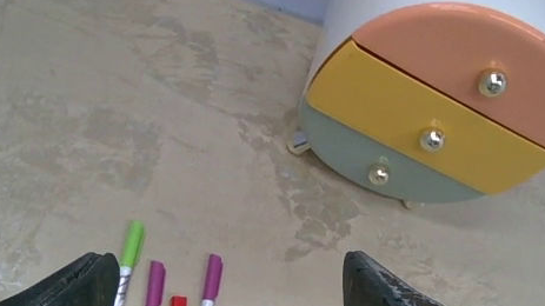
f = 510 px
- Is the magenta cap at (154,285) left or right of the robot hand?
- left
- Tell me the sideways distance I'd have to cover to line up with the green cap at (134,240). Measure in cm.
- 9.5 centimeters left
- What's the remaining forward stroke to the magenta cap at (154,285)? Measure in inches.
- approx. 5.3 inches
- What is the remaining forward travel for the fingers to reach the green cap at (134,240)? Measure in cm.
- approx. 16.7 centimeters
